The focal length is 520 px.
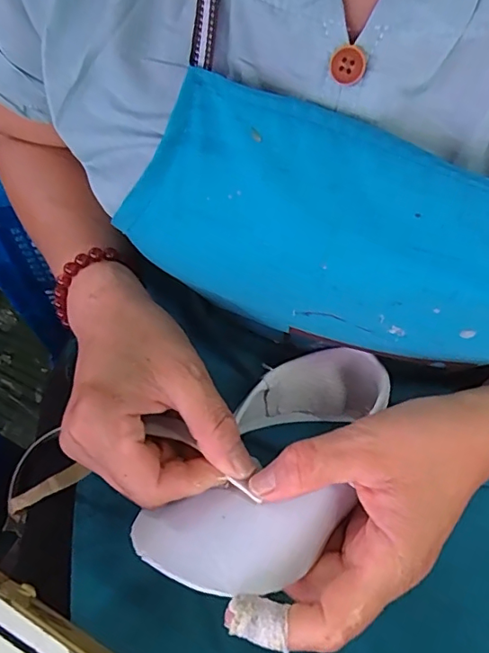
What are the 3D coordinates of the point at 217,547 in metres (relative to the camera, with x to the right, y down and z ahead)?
(-0.012, 0.098, 0.229)

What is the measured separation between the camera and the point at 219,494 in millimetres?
250

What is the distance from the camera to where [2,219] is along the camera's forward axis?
648mm

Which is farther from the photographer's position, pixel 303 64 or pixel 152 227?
pixel 152 227

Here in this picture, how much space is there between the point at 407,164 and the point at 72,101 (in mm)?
146

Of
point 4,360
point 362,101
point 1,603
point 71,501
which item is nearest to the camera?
point 362,101

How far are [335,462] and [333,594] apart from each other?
5.1 cm

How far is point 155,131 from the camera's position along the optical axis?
0.224 meters

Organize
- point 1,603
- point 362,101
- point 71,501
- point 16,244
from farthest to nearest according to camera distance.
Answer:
point 16,244, point 71,501, point 1,603, point 362,101

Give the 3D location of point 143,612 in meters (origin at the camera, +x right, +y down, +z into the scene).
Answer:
(-0.078, 0.221, 0.397)

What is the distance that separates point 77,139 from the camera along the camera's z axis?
0.786ft

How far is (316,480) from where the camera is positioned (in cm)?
22.4

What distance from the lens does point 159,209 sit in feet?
0.800

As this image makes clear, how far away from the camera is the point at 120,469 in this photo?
224mm

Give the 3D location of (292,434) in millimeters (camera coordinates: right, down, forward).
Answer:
(32, 71, 340)

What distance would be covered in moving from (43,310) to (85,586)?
51.9 centimetres

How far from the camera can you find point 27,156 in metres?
0.356

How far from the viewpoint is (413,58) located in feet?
0.572

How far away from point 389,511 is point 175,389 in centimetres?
10.8

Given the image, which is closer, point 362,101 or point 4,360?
point 362,101

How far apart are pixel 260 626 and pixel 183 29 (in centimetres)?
23.8

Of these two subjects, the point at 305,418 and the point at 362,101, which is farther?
the point at 305,418

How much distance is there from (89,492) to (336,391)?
0.705 ft
